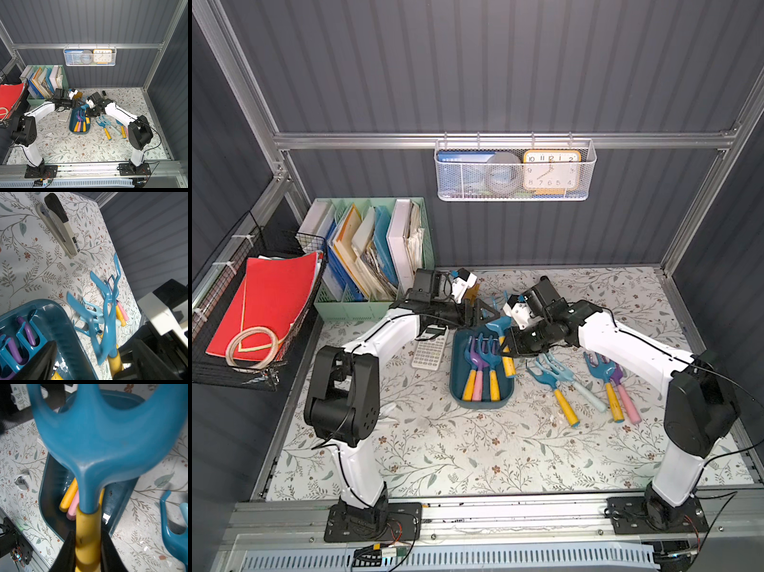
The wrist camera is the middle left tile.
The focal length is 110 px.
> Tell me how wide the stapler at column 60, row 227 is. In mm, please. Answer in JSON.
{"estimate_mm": 58}
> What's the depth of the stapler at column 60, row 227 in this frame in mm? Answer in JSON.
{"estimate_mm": 281}
